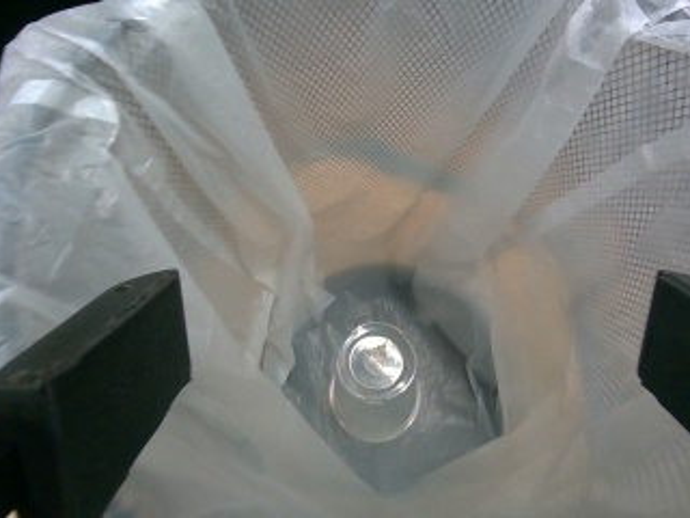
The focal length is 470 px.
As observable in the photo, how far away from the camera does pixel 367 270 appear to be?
0.37m

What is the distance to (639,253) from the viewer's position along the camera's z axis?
19.4 centimetres

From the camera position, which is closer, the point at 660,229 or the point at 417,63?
the point at 660,229

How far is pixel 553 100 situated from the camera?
19.4 cm

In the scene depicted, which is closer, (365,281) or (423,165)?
(423,165)

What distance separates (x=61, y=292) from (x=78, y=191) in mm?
31

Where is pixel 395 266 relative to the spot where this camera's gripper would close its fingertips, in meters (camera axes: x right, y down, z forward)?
(0.025, -0.001, 0.257)

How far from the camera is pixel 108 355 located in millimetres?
68

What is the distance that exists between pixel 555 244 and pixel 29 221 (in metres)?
0.23

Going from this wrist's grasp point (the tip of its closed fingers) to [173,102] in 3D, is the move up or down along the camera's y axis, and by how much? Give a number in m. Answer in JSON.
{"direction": "up", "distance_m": 0.065}

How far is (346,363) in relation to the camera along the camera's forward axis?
0.37m

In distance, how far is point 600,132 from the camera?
0.629 feet

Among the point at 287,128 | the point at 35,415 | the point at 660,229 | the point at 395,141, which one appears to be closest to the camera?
the point at 35,415

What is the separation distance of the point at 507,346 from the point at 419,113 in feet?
0.54

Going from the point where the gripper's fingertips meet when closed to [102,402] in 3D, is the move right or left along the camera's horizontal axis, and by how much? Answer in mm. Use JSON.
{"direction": "left", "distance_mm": 49}

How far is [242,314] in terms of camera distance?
276mm

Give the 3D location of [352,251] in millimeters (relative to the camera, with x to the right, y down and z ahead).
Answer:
(6, -6, 349)

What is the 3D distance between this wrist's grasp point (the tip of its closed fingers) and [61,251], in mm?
92

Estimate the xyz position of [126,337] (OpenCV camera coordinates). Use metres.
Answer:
(-0.033, 0.012, 0.073)

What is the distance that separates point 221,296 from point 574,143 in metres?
0.19

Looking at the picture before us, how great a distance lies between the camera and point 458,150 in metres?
0.25

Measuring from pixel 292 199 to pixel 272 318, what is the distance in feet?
0.29

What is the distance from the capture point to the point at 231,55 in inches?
7.77

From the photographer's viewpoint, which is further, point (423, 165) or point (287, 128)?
point (423, 165)

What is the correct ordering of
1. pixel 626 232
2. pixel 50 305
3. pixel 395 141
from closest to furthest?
pixel 50 305 < pixel 626 232 < pixel 395 141

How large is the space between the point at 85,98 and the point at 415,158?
173mm

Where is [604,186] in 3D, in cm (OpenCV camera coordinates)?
(11.7, -3.3, 20.4)
